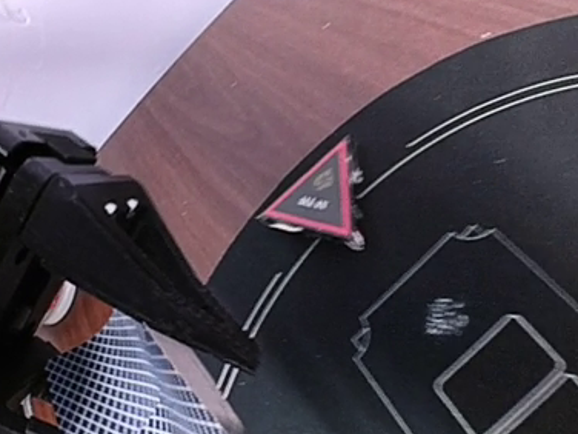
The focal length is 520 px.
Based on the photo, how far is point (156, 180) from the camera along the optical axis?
399mm

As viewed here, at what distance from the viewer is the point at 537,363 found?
7.38 inches

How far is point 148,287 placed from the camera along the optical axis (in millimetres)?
134

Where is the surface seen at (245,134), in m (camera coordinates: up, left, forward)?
(0.058, 0.030, 0.364)

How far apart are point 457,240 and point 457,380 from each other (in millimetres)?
65

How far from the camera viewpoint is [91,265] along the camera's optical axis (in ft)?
0.418

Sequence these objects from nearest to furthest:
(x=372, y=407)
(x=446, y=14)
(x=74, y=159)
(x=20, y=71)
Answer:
1. (x=74, y=159)
2. (x=372, y=407)
3. (x=446, y=14)
4. (x=20, y=71)

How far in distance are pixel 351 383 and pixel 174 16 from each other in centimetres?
42.3

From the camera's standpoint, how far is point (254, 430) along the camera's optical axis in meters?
0.243

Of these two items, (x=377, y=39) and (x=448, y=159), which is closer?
(x=448, y=159)

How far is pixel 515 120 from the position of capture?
0.245 meters

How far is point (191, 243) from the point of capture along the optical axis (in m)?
0.339

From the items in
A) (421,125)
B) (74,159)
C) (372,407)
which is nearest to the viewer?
(74,159)

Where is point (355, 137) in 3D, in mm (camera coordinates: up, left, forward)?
(46, -39, 300)

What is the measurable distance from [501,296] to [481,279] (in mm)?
12

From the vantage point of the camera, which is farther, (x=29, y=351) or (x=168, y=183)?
(x=168, y=183)

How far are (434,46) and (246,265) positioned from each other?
0.575 ft

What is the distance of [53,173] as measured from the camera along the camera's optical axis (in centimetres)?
12.4

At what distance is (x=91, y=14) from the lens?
0.471m

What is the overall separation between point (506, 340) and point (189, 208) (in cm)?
23.2

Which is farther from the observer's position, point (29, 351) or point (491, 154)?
point (491, 154)

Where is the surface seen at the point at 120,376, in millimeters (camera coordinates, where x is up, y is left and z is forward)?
(-46, 48, 140)
